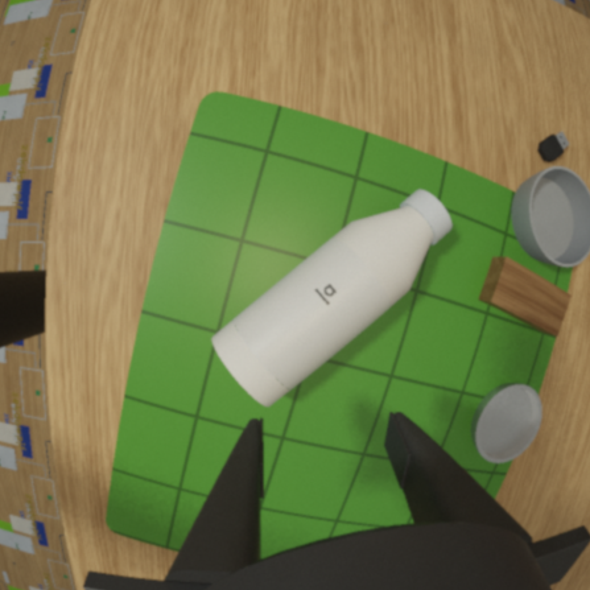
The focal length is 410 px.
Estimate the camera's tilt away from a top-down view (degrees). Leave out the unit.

7

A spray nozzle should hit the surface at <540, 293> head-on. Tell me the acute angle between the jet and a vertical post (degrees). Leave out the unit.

0

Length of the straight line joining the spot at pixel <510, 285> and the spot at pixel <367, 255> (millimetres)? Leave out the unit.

114

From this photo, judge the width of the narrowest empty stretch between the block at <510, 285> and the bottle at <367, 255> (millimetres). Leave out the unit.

51

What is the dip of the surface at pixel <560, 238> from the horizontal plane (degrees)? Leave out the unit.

0

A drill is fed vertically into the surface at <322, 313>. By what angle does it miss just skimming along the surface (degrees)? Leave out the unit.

87

